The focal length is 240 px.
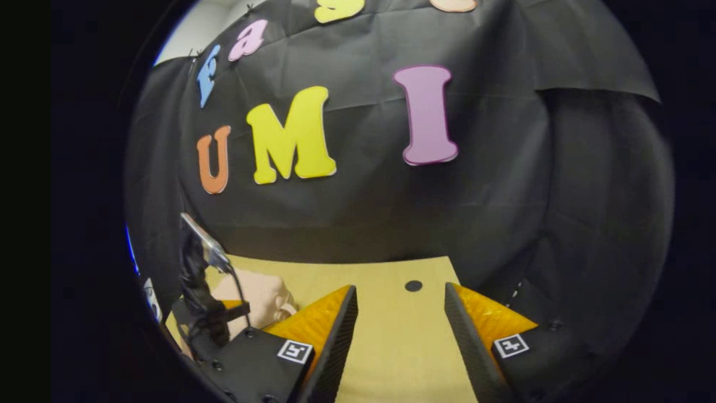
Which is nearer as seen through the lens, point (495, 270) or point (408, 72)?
point (408, 72)

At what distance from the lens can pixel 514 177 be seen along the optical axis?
669 mm

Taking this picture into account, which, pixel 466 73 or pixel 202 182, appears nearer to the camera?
pixel 466 73

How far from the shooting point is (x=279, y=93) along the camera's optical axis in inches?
28.31

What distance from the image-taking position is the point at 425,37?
0.566 m

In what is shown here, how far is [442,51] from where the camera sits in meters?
0.572

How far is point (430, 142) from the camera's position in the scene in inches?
26.67

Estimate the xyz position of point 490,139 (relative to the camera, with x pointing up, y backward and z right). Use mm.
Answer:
(231, -646, 409)

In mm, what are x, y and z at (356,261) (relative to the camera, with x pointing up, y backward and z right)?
(-254, -874, -9)

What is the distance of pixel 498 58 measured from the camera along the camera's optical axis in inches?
21.59

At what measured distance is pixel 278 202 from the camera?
84.6cm

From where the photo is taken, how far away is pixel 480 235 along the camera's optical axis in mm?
757

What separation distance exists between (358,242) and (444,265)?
0.322 metres

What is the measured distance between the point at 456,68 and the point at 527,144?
369mm

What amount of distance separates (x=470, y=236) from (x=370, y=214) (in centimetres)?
36.6

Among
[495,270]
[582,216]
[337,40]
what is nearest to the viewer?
[582,216]

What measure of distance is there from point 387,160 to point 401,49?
0.420 m

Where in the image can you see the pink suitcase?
(264, 293)
